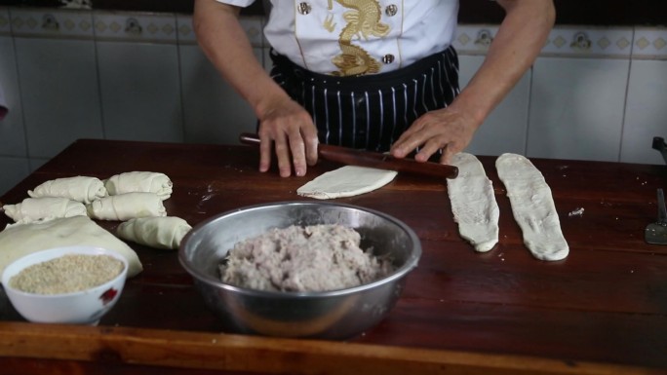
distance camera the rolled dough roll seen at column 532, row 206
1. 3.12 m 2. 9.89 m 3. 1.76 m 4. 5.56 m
3

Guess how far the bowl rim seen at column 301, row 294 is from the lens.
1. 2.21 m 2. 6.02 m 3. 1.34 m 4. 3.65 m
3

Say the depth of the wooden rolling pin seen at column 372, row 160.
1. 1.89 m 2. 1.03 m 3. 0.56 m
1

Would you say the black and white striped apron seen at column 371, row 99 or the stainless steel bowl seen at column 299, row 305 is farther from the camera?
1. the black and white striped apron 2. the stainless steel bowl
1

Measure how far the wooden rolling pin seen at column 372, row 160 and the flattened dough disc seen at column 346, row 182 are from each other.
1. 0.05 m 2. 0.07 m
2

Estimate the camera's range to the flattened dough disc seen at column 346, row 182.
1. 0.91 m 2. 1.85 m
2

